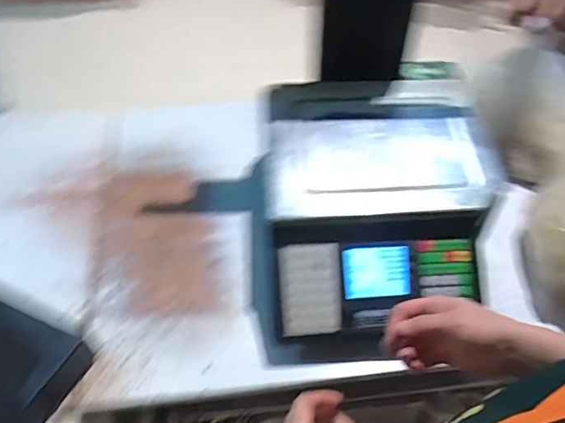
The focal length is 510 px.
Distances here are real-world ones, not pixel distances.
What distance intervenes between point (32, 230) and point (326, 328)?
0.522m

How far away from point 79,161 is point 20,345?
38.8 centimetres

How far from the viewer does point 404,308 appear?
19.85 inches

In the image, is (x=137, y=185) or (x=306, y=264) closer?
(x=306, y=264)

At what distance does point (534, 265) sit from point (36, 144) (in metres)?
0.892

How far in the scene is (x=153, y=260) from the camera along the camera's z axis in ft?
2.718

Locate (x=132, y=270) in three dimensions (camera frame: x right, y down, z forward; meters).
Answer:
(-0.232, 0.095, 0.806)

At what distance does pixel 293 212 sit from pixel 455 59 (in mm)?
1858

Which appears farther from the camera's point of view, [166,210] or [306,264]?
[166,210]

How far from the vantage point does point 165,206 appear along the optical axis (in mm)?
922

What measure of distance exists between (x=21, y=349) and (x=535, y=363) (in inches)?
24.45

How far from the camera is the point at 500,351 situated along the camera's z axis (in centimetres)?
45.2

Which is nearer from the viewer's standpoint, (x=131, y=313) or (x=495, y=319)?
(x=495, y=319)

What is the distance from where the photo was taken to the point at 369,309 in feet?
2.310

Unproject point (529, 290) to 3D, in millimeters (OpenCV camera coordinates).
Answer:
(383, 122, 753)

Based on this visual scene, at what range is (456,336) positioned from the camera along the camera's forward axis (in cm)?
45.5

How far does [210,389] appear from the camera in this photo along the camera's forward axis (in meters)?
0.693

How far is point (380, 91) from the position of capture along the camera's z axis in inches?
33.22

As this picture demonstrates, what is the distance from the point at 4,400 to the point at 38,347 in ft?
0.242

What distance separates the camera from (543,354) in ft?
1.477

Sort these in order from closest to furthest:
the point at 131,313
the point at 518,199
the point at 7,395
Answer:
1. the point at 7,395
2. the point at 131,313
3. the point at 518,199

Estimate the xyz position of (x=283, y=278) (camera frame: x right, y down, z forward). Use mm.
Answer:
(2, 96, 709)

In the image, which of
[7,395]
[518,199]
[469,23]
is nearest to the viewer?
[7,395]
